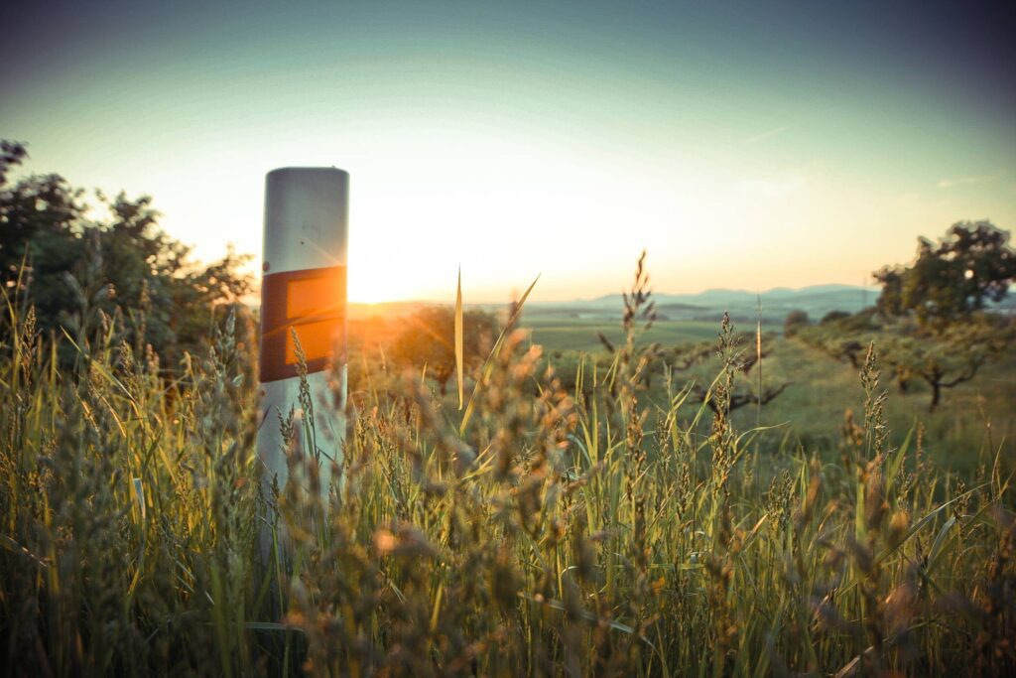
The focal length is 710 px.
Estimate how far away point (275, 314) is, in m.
1.033
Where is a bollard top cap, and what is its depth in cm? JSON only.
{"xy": [308, 171], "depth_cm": 103.5}
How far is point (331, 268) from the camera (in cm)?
106.4
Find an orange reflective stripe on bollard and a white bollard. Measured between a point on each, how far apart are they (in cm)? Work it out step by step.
Orange reflective stripe on bollard: pixel (302, 316), depth ≈ 103.5 cm
White bollard: pixel (303, 311), depth ≈ 103.5 cm
Difference in the image plane ≈ 0.8 cm
Depth difference = 103.5 − 103.5 = 0.0 cm
Total distance = √(difference in the image plane² + depth difference²) = √(0.8² + 0.0²) = 0.8 cm
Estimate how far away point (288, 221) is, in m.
1.038
